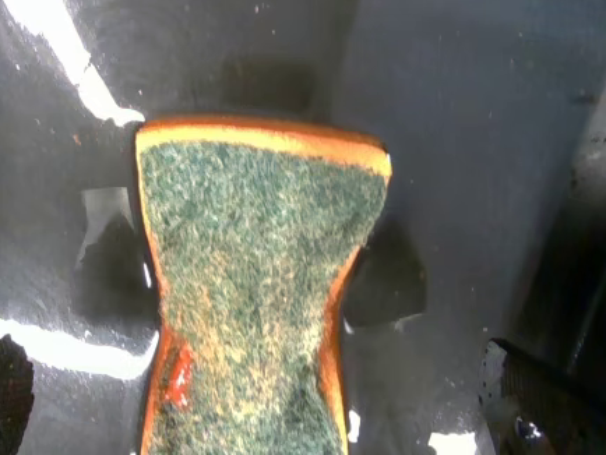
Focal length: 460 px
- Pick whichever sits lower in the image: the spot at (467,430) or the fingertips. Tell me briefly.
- In the image, the spot at (467,430) appears lower than the fingertips.
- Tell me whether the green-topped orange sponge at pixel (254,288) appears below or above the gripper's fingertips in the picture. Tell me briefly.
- The green-topped orange sponge at pixel (254,288) appears above the gripper's fingertips in the picture.
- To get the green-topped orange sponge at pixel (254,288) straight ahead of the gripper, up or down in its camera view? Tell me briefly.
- Shift up.
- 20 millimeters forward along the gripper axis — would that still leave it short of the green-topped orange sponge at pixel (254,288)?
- no
